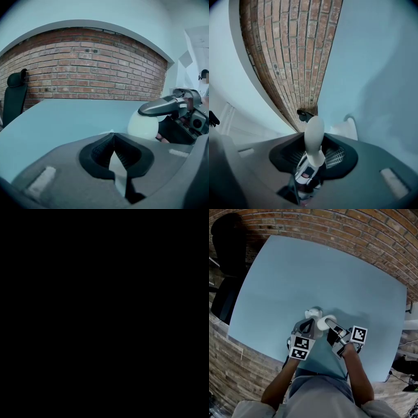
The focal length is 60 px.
the surface at (130, 84) z-depth (millimetres): 599
the surface at (144, 112) z-depth (millimetres): 100
the surface at (74, 115) z-depth (millimetres): 306
the surface at (79, 114) z-depth (millimetres): 323
the surface at (88, 123) z-depth (millimetres): 265
